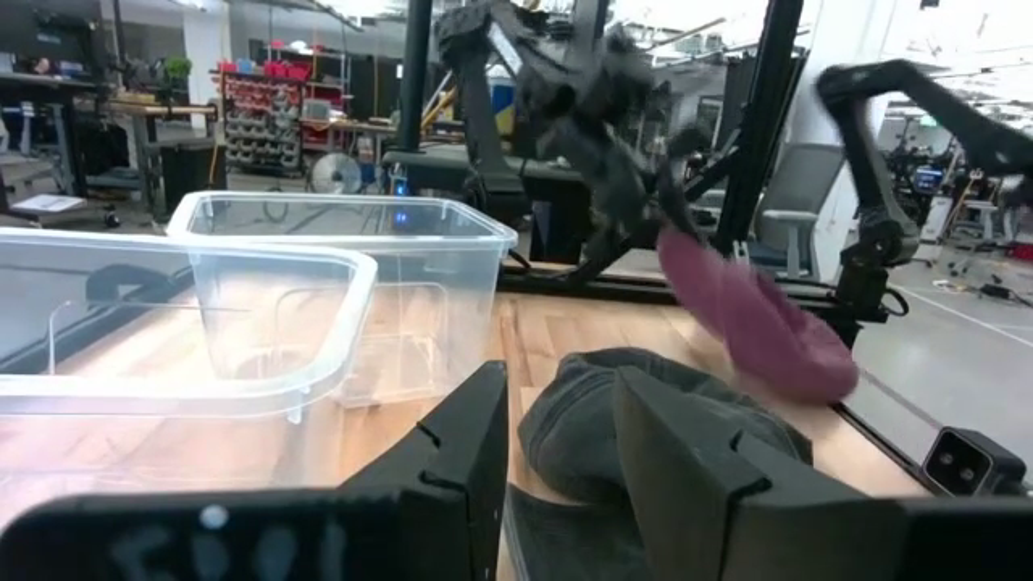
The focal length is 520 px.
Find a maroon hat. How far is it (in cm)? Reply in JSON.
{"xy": [759, 315], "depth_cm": 54.8}
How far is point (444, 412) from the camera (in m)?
0.080
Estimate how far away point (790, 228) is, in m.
2.525
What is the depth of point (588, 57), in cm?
55.0
